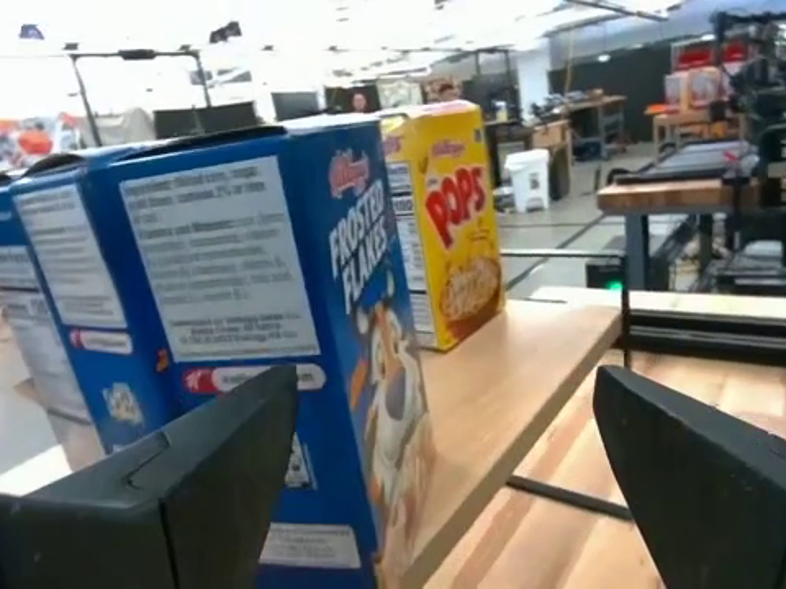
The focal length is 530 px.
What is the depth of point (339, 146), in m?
0.126
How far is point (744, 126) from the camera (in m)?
1.468
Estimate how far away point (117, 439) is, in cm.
17.6
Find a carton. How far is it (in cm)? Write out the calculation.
Location: (431, 133)
Endpoints: (429, 105), (463, 338)
Apparent size = √((463 - 429)² + (338 - 105)²) = 235 px
True size ≈ 12.3 cm
Distance = focal length · true size / apparent size = 530 · 12.3 / 235 = 27.7 cm
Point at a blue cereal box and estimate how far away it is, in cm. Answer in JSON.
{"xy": [254, 211], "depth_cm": 11.5}
